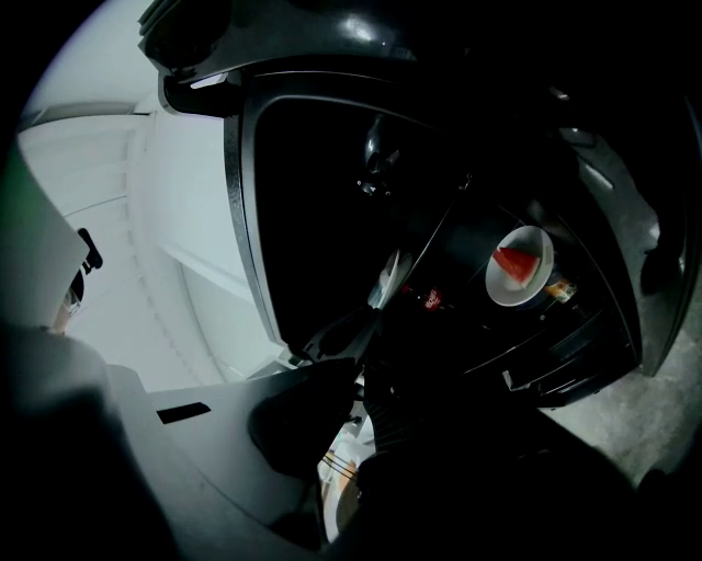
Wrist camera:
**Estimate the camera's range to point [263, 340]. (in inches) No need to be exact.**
50 inches

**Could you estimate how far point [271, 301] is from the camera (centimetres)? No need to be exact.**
19 centimetres

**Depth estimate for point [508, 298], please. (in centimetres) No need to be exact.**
23 centimetres

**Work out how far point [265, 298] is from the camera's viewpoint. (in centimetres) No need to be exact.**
19 centimetres

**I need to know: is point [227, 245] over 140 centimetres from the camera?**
no

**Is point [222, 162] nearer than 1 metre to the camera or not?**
yes

